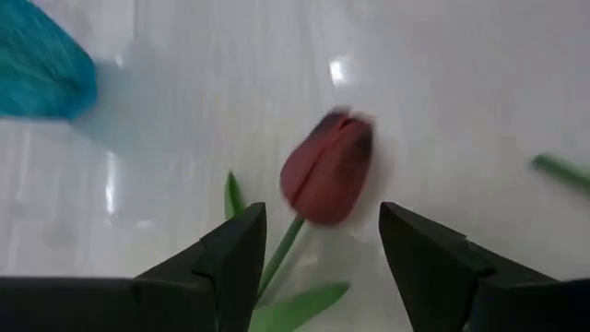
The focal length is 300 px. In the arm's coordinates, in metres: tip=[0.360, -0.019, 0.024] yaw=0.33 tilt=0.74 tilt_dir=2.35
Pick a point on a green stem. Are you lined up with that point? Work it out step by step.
Green stem: pixel (269, 271)
Spot straight below the gripper: (334, 225)
Gap right in the picture ≈ -0.037 m
Gap up in the picture ≈ -0.019 m
Picture right, in the arm's axes = (cos(yaw), sin(yaw)) = (cos(0.33), sin(0.33)) = (0.946, 0.324)
Picture up, in the arm's axes = (-sin(yaw), cos(yaw)) = (-0.324, 0.946)
Move = gap right · picture right + gap up · picture up = -0.037 · (0.946, 0.324) + (-0.019) · (-0.324, 0.946) = (-0.029, -0.030) m
Goal = tip + move = (0.360, -0.019) + (-0.029, -0.030) = (0.331, -0.049) m
Distance to move = √((-0.029)² + (-0.030)²) = 0.042 m
Lined up (within 0.02 m)? 0.042 ≥ 0.02, so no
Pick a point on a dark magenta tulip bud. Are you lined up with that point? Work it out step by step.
Dark magenta tulip bud: pixel (324, 171)
Spot straight below the gripper: (334, 225)
Gap right in the picture ≈ 0.002 m
Gap up in the picture ≈ 0.017 m
Picture right, in the arm's axes = (cos(yaw), sin(yaw)) = (cos(0.33), sin(0.33)) = (0.946, 0.324)
Picture up, in the arm's axes = (-sin(yaw), cos(yaw)) = (-0.324, 0.946)
Move = gap right · picture right + gap up · picture up = 0.002 · (0.946, 0.324) + 0.017 · (-0.324, 0.946) = (-0.004, 0.017) m
Goal = tip + move = (0.360, -0.019) + (-0.004, 0.017) = (0.356, -0.002) m
Distance to move = √((-0.004)² + 0.017²) = 0.017 m
Lined up (within 0.02 m)? 0.017 < 0.02, so yes
